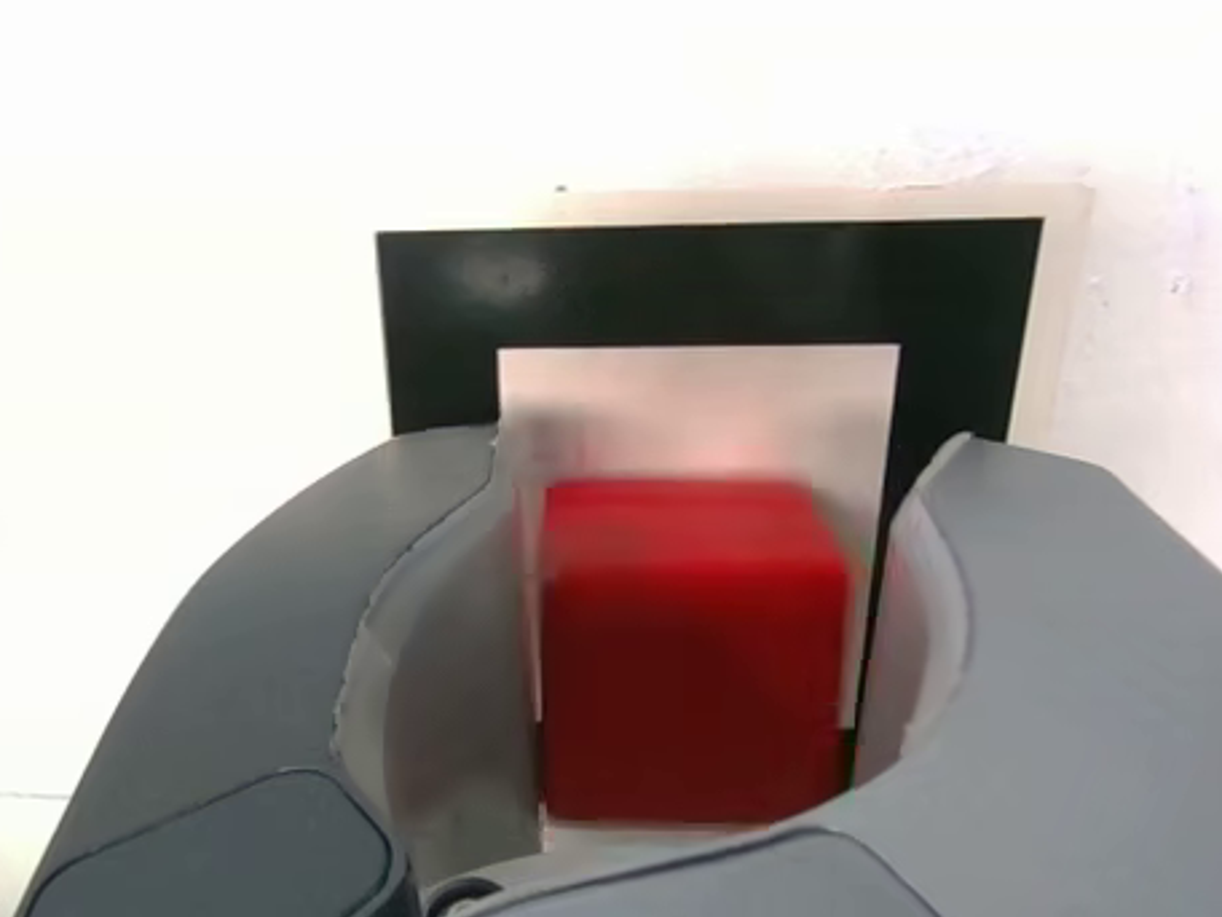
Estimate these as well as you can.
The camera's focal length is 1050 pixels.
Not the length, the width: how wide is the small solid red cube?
1.5 inches
